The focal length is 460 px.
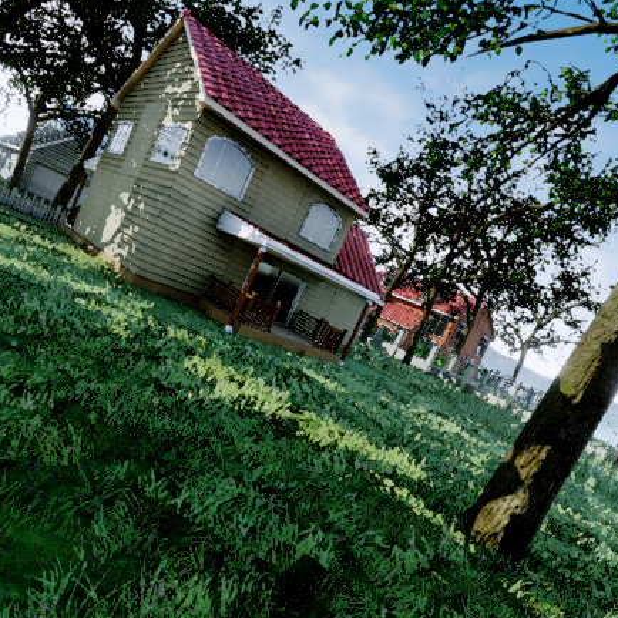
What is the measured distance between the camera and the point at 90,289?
11.1 meters

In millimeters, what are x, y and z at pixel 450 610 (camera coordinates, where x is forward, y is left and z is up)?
(4058, -1302, -2780)

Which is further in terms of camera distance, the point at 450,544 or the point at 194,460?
the point at 450,544

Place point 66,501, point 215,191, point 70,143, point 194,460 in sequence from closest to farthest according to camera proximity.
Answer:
point 66,501, point 194,460, point 215,191, point 70,143

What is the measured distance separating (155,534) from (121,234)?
49.8 feet

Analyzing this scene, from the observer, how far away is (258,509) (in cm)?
417

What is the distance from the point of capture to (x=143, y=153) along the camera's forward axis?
17.2 metres

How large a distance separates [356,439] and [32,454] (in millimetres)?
5503

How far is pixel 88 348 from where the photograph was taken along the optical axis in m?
6.52

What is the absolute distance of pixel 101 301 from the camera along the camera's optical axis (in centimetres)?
997

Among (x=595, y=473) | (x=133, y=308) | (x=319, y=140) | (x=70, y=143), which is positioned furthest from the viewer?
(x=70, y=143)

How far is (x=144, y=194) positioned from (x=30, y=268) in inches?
246

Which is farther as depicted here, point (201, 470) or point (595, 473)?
point (595, 473)

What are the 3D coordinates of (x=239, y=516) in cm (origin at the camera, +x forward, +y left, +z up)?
(380, 59, -178)

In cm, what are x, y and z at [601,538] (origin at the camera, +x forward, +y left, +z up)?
(871, -572, -451)

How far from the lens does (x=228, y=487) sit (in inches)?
172

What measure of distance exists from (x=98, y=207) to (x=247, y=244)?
22.3ft

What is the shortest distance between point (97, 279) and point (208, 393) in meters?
7.63

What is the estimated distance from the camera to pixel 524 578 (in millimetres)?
5085

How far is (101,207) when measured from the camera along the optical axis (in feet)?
61.5

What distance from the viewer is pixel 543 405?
632cm

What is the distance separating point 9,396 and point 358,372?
15013 mm

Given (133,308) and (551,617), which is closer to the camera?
(551,617)
